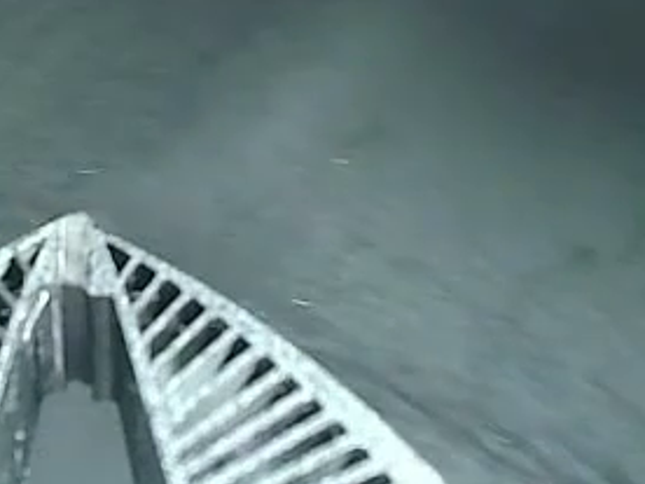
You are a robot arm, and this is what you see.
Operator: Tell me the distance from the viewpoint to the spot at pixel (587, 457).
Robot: ~22 centimeters
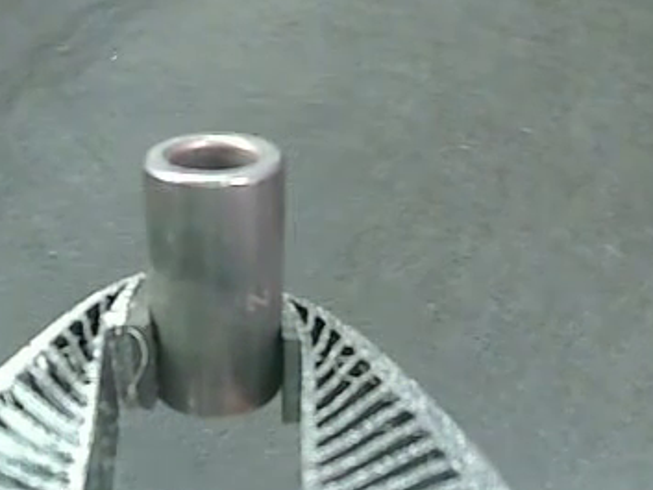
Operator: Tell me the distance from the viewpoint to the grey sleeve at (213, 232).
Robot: ~11 centimeters
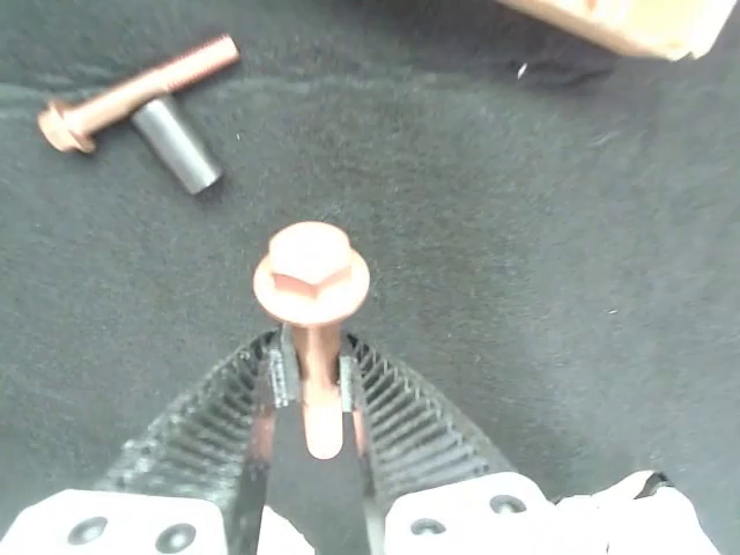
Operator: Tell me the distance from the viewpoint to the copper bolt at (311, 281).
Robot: ~10 centimeters
